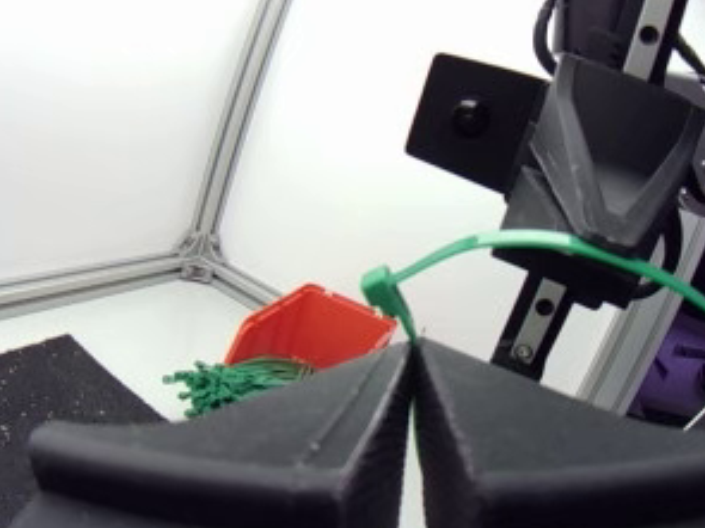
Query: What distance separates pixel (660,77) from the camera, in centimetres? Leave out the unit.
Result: 14.7
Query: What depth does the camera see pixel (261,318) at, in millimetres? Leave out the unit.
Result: 640
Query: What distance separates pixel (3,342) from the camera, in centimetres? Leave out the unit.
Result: 57.4
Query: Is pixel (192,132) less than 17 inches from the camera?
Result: no
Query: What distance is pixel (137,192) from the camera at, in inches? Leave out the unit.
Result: 32.3
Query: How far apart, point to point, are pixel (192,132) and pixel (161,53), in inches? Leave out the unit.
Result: 6.6
